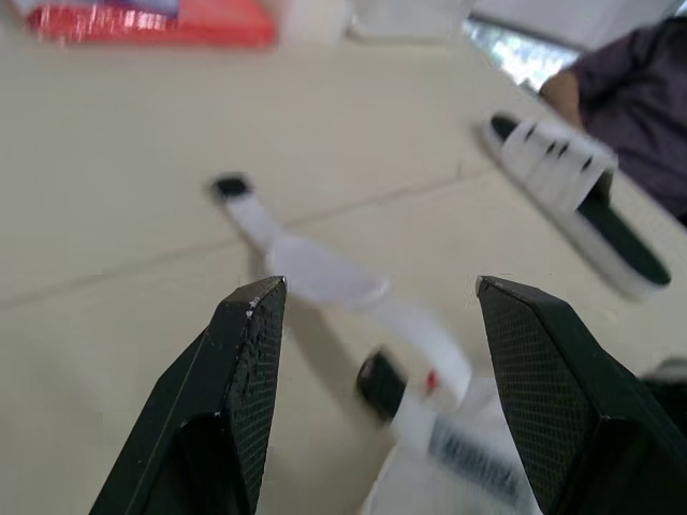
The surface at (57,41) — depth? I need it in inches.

about 12.8in

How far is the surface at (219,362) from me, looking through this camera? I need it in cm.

about 6.6cm

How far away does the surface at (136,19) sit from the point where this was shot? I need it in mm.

about 343mm

